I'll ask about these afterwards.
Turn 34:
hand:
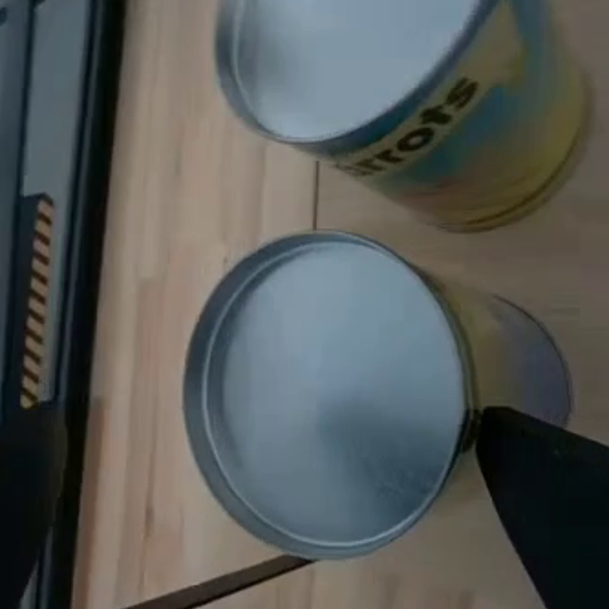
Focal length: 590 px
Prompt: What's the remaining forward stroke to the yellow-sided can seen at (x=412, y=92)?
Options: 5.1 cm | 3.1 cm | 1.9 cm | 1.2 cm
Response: 3.1 cm

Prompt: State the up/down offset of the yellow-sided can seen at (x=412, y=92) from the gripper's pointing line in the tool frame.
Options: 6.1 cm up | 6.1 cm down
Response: 6.1 cm up

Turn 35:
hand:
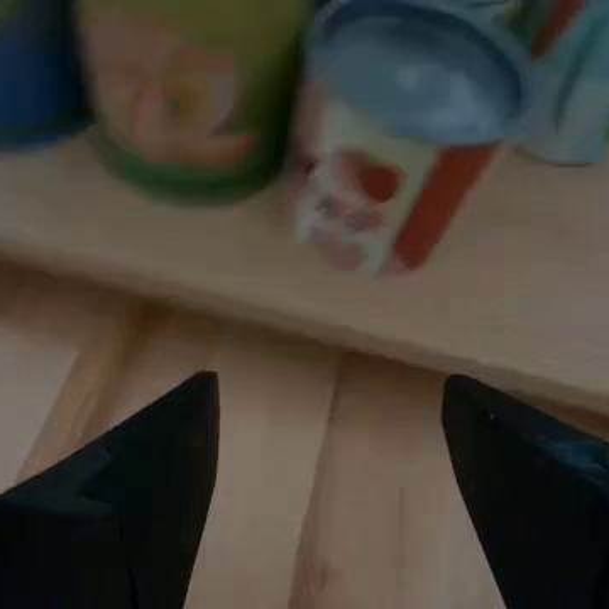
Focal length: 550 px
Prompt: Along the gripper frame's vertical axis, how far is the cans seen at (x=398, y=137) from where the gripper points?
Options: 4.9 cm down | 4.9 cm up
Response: 4.9 cm up

